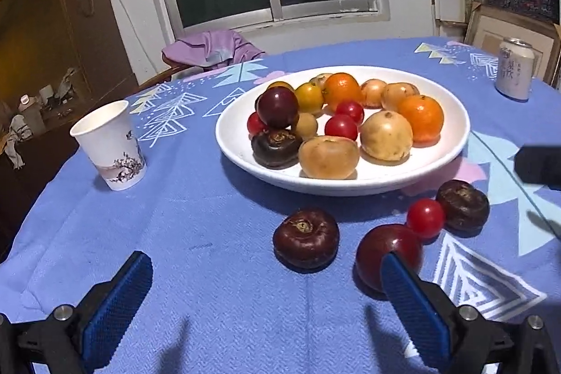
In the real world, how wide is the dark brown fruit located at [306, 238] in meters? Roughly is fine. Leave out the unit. 0.04
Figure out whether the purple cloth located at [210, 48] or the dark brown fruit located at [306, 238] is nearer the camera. dark brown fruit
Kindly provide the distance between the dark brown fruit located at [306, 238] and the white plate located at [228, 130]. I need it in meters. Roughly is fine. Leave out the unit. 0.16
